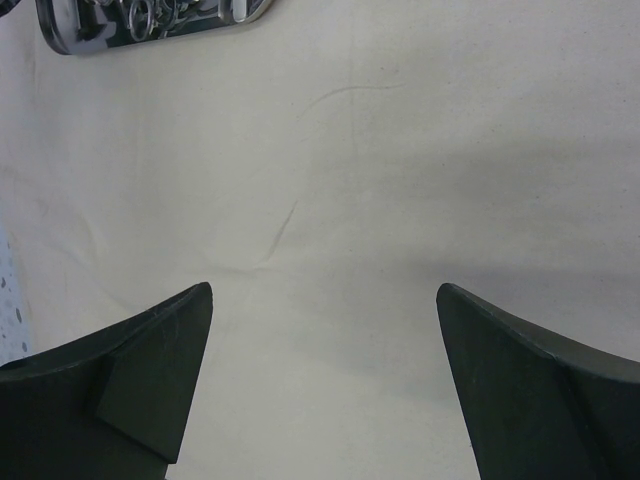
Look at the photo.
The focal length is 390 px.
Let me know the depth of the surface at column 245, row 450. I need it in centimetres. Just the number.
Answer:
31.3
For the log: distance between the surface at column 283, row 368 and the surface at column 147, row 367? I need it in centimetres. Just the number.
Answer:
18.4
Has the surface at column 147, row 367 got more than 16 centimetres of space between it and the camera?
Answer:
No.
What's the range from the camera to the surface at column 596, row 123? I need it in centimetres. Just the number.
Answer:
15.5
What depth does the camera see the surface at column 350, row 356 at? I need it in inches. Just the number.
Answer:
9.5
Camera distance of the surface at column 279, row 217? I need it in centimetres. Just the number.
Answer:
24.5
